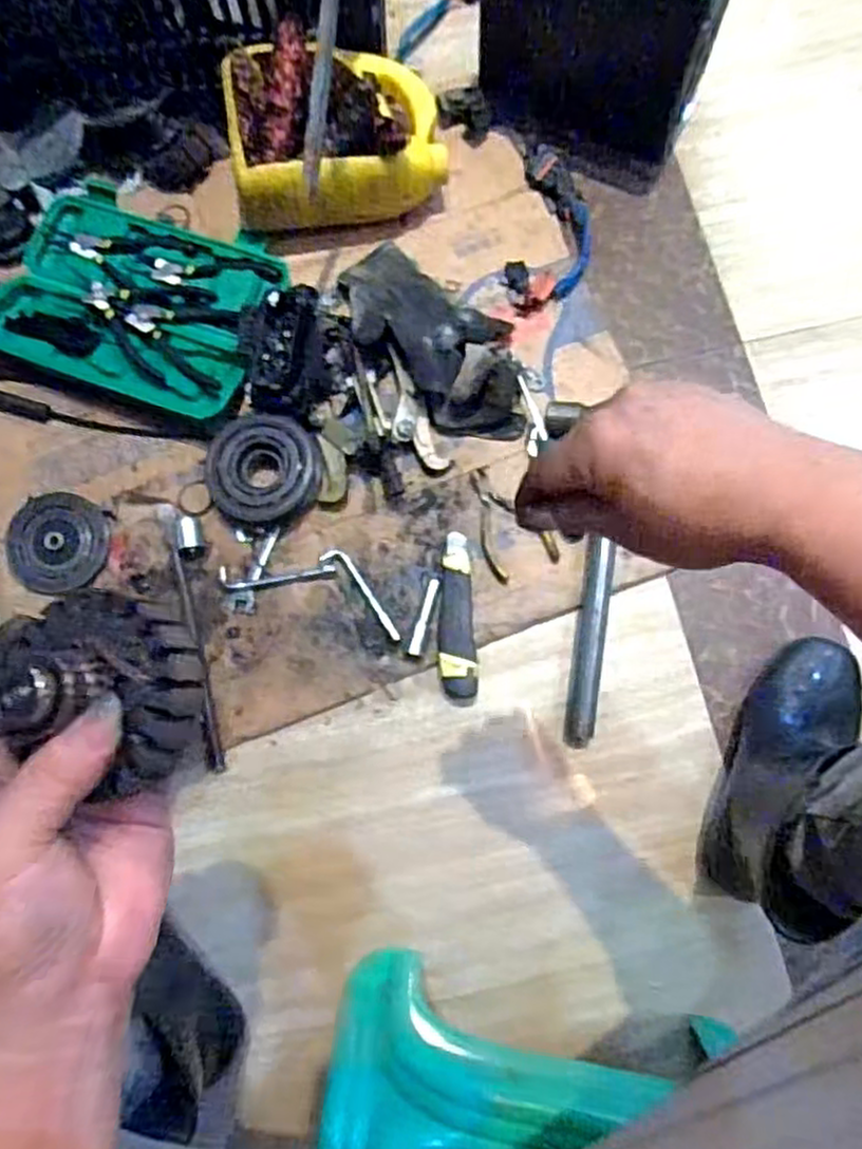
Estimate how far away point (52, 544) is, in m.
0.790
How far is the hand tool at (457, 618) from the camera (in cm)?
75.5
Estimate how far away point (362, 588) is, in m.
0.762
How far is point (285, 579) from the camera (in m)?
0.776
